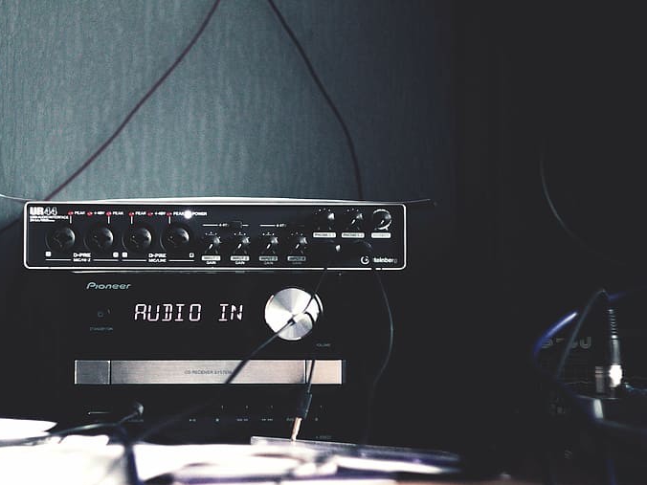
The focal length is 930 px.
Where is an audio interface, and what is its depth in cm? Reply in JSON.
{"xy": [213, 235], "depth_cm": 64.1}
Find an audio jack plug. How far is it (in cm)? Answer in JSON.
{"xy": [301, 413], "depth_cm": 60.8}
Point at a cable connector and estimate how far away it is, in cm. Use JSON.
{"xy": [610, 359], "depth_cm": 56.5}
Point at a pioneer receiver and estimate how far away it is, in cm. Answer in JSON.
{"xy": [211, 308], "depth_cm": 64.4}
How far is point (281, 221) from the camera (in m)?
0.64
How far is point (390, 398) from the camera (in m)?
0.65
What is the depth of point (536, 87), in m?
0.65
